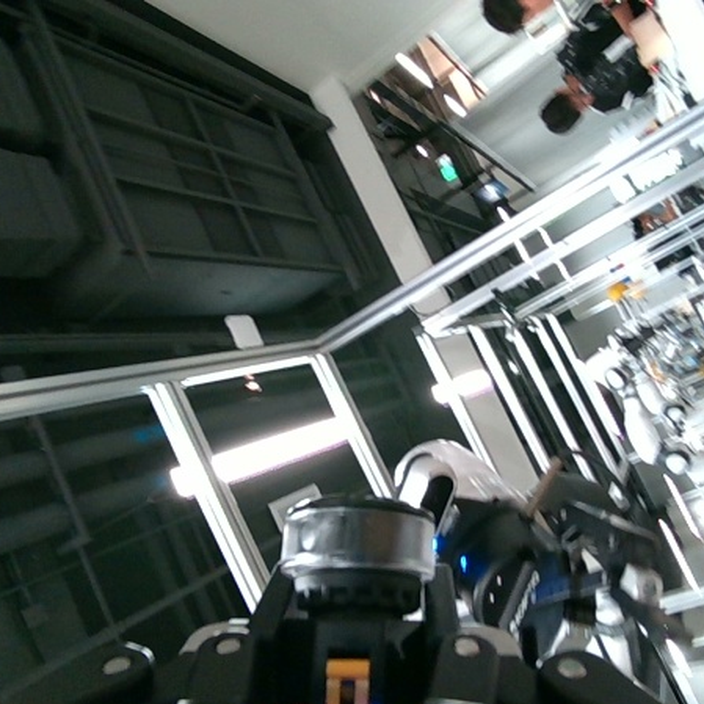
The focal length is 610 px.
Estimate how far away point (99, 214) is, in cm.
321.9
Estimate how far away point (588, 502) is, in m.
0.394
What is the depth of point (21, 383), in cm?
83.4
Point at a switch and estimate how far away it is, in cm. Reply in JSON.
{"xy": [353, 588], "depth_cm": 13.5}
